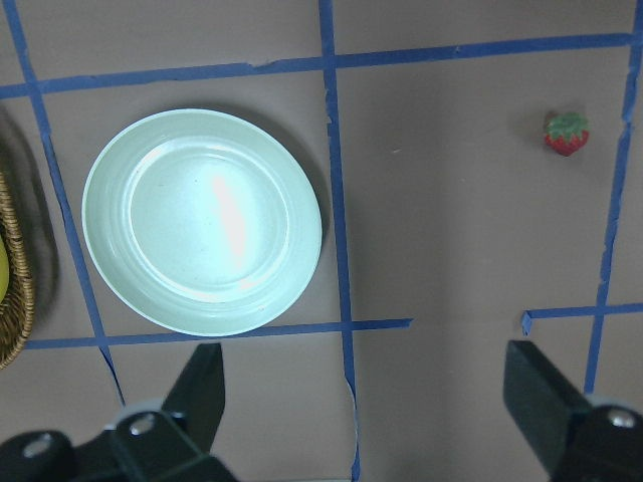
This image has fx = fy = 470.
[INFO] fingertips → the plate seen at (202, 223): 279 millimetres
[INFO] Up/down (gripper camera) from the tool axis to the strawberry: up
[INFO] fingertip-to-strawberry lateral offset: 163 millimetres right
[INFO] end effector to the strawberry axial: 222 millimetres
